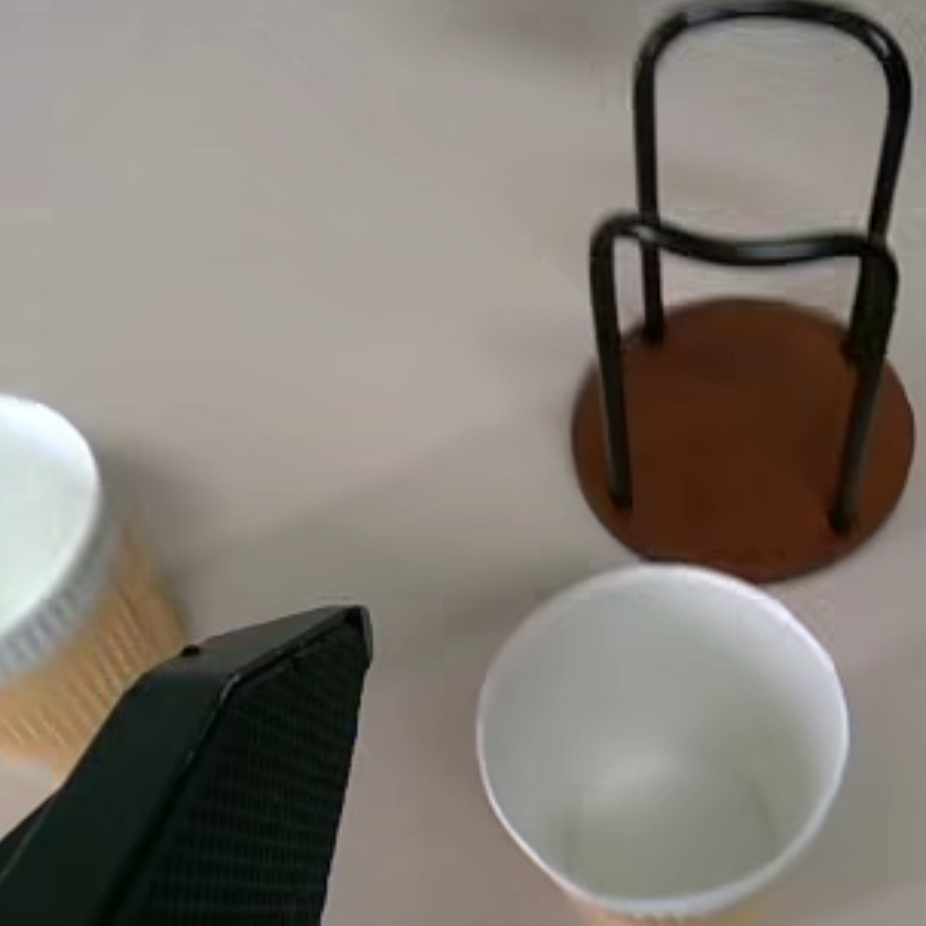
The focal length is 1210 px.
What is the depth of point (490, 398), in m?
0.395
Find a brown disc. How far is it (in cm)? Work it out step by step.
Location: (738, 404)
Edge pixels: (579, 399), (904, 471)
Apparent size = √((904 - 579)² + (471 - 399)²) = 333 px
True size ≈ 10.5 cm
Depth = focal length · true size / apparent size = 1210 · 10.5 / 333 = 38.2 cm
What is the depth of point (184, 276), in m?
0.429
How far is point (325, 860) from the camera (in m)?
0.094
